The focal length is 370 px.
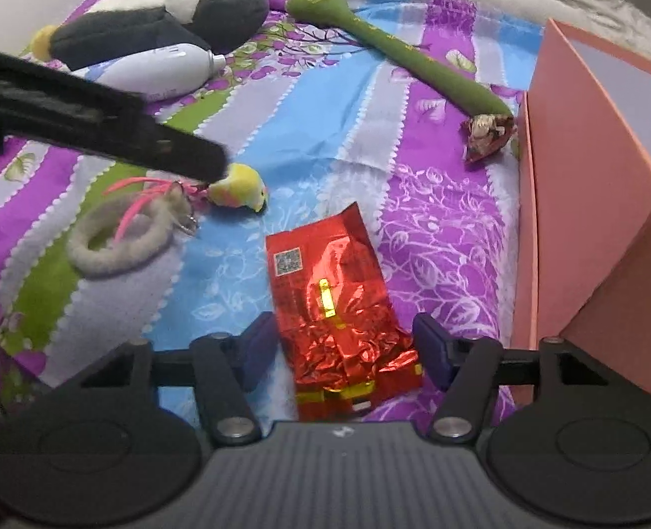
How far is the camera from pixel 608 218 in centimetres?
9.9

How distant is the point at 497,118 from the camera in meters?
0.276

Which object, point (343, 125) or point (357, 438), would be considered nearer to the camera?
point (357, 438)

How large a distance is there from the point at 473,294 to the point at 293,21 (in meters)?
0.534

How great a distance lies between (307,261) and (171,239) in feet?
0.328

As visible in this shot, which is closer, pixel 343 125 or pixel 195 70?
pixel 343 125

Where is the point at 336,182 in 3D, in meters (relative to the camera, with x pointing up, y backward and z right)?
(0.056, -0.249, 0.008)

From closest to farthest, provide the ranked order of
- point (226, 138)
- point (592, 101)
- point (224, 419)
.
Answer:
point (224, 419)
point (592, 101)
point (226, 138)

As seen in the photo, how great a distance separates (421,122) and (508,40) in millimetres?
327

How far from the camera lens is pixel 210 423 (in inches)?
2.53

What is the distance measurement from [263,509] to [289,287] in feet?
0.414

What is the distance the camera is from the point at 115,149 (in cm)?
11.0

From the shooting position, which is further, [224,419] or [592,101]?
[592,101]

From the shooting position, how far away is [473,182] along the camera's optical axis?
0.876ft

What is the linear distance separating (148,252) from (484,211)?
0.218 metres

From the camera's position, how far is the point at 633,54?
0.221m

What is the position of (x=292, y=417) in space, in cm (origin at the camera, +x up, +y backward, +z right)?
(-6.7, -15.2, -1.5)

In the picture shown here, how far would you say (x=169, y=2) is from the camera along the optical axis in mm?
355

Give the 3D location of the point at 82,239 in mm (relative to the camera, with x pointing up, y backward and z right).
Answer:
(12, -192, -149)

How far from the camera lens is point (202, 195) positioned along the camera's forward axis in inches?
9.39

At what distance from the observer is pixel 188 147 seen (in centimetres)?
14.3

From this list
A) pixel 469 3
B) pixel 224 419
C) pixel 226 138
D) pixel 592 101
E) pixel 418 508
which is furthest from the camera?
pixel 469 3

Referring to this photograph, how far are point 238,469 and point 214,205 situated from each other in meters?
0.208
